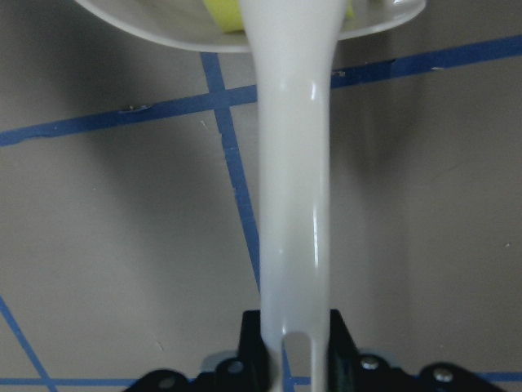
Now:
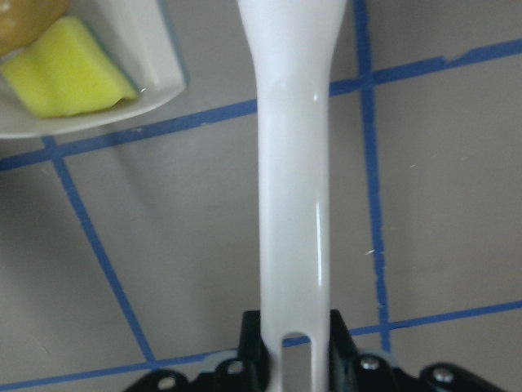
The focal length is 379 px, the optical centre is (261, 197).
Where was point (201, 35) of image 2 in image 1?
out of view
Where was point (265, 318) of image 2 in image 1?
moved
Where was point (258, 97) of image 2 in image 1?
moved
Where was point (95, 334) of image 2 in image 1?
hidden
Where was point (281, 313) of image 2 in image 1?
moved
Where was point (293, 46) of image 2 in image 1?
moved
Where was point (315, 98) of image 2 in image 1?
moved
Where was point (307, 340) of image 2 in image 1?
moved
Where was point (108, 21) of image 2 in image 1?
out of view
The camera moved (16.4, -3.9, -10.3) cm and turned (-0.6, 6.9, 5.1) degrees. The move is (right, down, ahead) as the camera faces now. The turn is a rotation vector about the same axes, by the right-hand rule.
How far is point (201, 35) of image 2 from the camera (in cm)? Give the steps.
Same point in image 1: out of view, so can't triangulate
Depth ≈ 27.4 cm
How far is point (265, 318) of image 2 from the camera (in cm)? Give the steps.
Same point in image 1: it moved, so can't triangulate
Depth ≈ 13.0 cm
